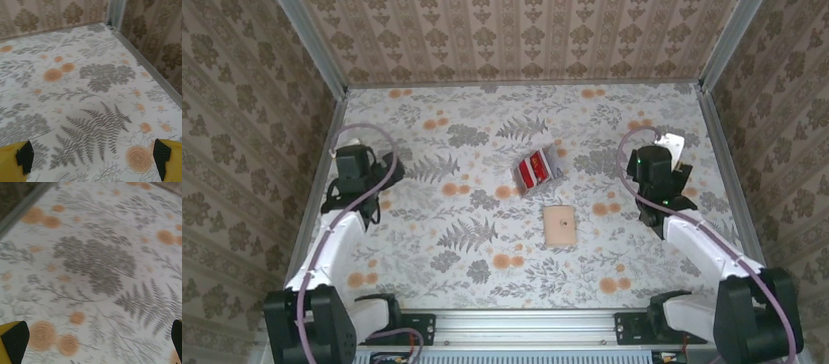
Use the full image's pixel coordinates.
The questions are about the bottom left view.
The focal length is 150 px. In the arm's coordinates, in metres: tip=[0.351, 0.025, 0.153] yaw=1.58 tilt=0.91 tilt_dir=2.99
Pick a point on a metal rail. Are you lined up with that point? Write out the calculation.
Metal rail: at (8, 222)
Going straight down, the gripper lands at: (80, 336)
Gap right in the picture ≈ -0.143 m
Gap up in the picture ≈ 0.198 m
Picture right, in the arm's axes = (cos(yaw), sin(yaw)) = (cos(1.58), sin(1.58)) = (-0.009, 1.000)
Picture up, in the arm's axes = (-sin(yaw), cos(yaw)) = (-1.000, -0.009)
Move = gap right × picture right + gap up × picture up = -0.143 × (-0.009, 1.000) + 0.198 × (-1.000, -0.009) = (-0.197, -0.145) m
New position = tip + move = (0.351, 0.025) + (-0.197, -0.145) = (0.154, -0.120) m
Distance to move = √((-0.197)² + (-0.145)²) = 0.245 m
Lined up (within 0.02 m)? 0.245 ≥ 0.02, so no
